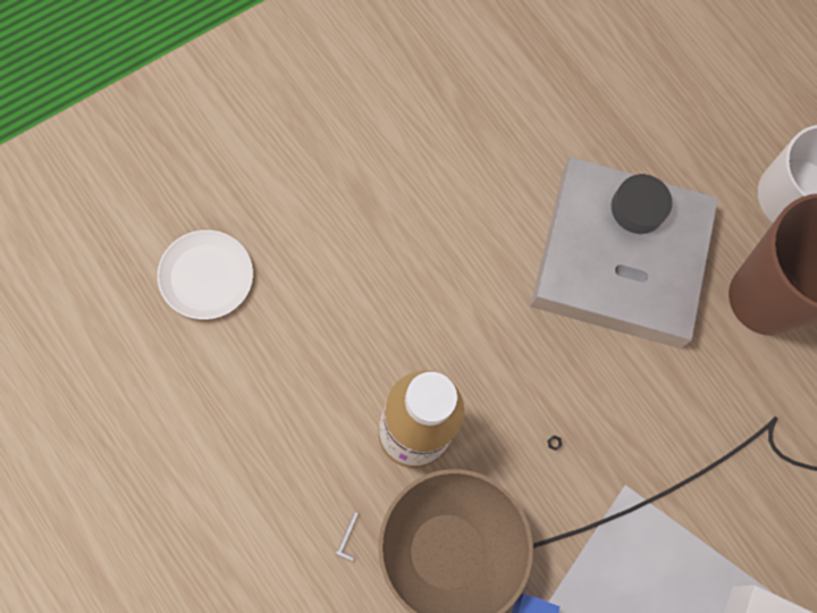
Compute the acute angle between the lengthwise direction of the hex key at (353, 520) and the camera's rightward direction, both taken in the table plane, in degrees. 67
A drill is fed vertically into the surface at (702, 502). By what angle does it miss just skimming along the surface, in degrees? 90
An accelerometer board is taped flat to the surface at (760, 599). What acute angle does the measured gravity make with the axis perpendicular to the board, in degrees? 0
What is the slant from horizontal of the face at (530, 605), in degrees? 0
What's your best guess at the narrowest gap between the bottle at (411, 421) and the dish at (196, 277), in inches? 5.2
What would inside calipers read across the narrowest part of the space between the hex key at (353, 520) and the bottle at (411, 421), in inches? 1.7
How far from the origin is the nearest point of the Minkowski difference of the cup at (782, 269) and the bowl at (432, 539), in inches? 9.0
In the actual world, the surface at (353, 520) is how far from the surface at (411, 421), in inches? 4.8
